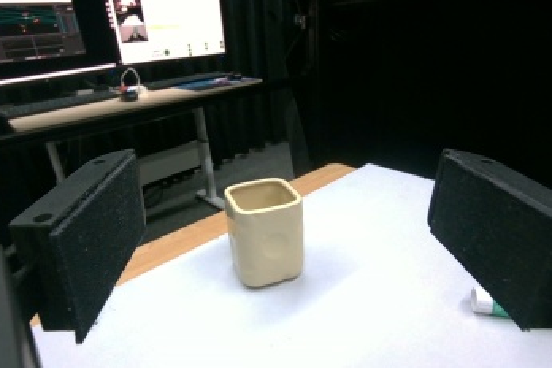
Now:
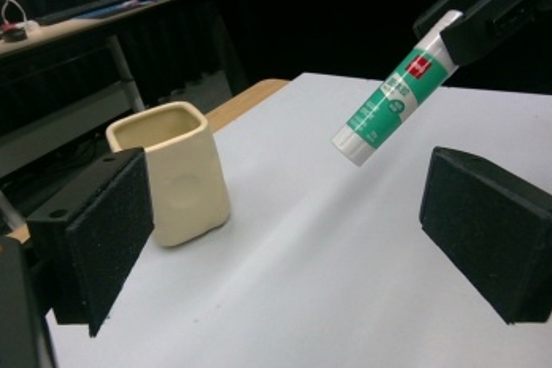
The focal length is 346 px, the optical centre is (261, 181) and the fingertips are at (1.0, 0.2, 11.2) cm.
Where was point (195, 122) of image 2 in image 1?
[290, 196]
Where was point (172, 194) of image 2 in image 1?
[266, 246]
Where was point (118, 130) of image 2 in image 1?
[232, 193]
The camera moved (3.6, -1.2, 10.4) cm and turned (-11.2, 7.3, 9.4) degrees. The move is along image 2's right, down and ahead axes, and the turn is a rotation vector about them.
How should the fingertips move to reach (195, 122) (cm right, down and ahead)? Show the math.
In image 1: (290, 196)
Lens distortion: small
With the camera's turn undone = (290, 196) rotated by (11.2, -7.3, -9.4) degrees = (242, 127)
Shift in x = 242 - 195 = 47 px
Pixels from centre = 242 - 261 = -19 px
Depth = (focal length · move right - pixels from centre · move ahead) / shift = (346 · 3.6 - (-19) · 10.4) / 47 = (1245.6 - (-197.6)) / 47 = 1443.2 / 47 = 30.7 cm
Right of the camera = (x - centre x) · depth / focal length = (195 - 261) · 30.7 / 346 = -5.9 cm
Down from the camera = (y - centre y) · depth / focal length = (122 - 181) · 30.7 / 346 = -5.2 cm
Offset = (right, down, depth) - fingertips = (-5.9, -5.2, 30.7) - (1.0, 0.2, 11.2) = (-6.9, -5.4, 19.5) cm
If I closed now, would that point be between the fingertips? no
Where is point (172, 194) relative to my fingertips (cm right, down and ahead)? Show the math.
In image 1: (266, 246)
Lens distortion: small
With the camera's turn undone = (266, 246) rotated by (11.2, -7.3, -9.4) degrees = (227, 180)
Shift in x = 227 - 172 = 55 px
Pixels from centre = 227 - 261 = -34 px
Depth = (focal length · move right - pixels from centre · move ahead) / shift = (346 · 3.6 - (-34) · 10.4) / 55 = (1245.6 - (-353.6)) / 55 = 1599.2 / 55 = 29.1 cm
Right of the camera = (x - centre x) · depth / focal length = (172 - 261) · 29.1 / 346 = -7.5 cm
Down from the camera = (y - centre y) · depth / focal length = (194 - 181) · 29.1 / 346 = 1.1 cm
Offset = (right, down, depth) - fingertips = (-7.5, 1.1, 29.1) - (1.0, 0.2, 11.2) = (-8.5, 0.9, 17.9) cm
If I closed now, would that point be between the fingertips? no
